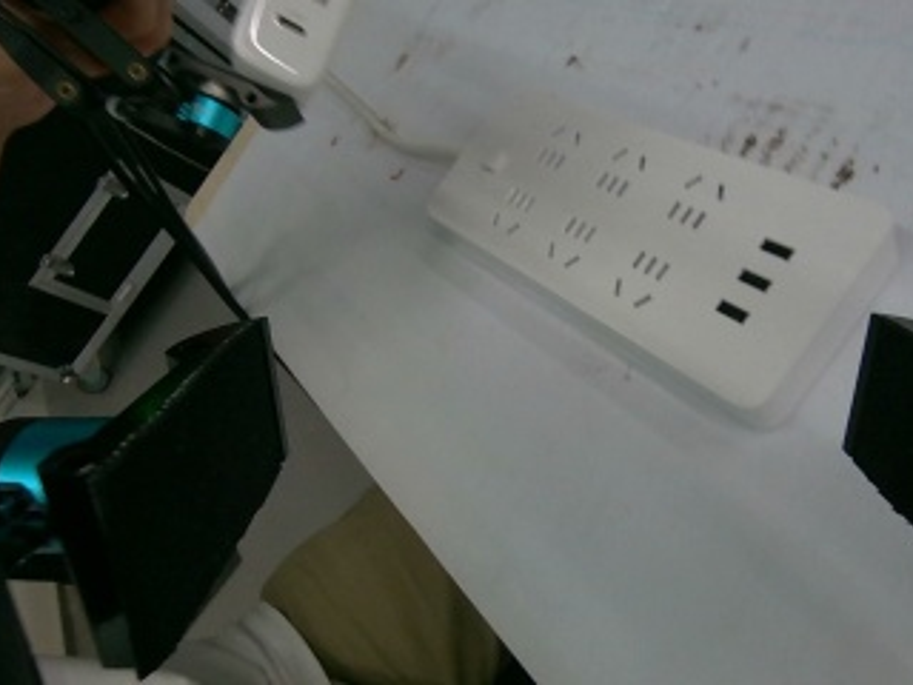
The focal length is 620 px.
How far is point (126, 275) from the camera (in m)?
1.922
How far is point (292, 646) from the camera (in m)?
0.436
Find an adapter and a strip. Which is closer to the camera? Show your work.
Adapter: pixel (281, 32), depth: about 19.3 cm
Strip: pixel (669, 264), depth: about 24.9 cm
Comparison: 19.3 < 24.9
Answer: adapter
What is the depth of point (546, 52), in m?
0.382
